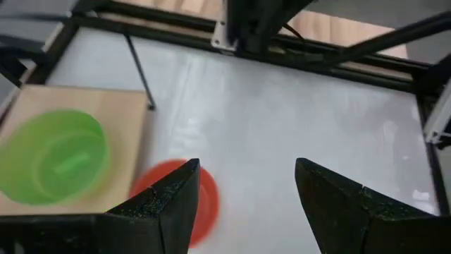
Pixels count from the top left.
Compute the distance from the fingertips to the green bowl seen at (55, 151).
a) 0.16 m b) 0.31 m c) 0.09 m
Answer: b
